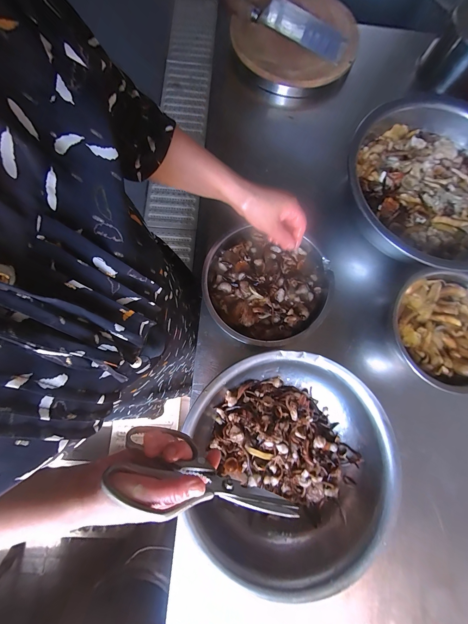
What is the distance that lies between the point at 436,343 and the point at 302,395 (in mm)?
273

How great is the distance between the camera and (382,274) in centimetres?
60.8

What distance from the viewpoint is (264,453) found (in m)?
0.445

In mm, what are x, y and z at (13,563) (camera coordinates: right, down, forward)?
(-981, 1123, 1168)

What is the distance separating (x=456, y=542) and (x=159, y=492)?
573mm

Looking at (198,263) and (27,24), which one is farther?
(198,263)

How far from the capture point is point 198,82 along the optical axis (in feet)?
5.399

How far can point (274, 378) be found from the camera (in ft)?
1.644

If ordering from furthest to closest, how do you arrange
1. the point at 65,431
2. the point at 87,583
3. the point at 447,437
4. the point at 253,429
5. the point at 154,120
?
1. the point at 87,583
2. the point at 447,437
3. the point at 253,429
4. the point at 154,120
5. the point at 65,431

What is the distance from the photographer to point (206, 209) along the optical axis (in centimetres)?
142.3

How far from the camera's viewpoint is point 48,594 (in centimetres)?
106.6

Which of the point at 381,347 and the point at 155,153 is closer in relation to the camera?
the point at 155,153

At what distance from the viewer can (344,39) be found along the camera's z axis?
67.5 cm

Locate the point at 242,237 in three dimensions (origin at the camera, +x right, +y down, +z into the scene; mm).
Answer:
(17, -150, 521)

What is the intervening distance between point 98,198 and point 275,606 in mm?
667

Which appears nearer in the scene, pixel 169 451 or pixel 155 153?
pixel 169 451

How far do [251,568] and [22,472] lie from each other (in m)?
0.382

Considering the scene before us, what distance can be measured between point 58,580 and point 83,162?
1.692 meters

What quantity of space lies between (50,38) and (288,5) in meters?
0.874

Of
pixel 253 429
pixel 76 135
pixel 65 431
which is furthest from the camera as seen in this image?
pixel 253 429

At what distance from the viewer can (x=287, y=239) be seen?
0.406 meters

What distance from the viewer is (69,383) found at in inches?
7.22

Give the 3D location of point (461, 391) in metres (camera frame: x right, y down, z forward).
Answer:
(0.394, 0.137, 0.445)
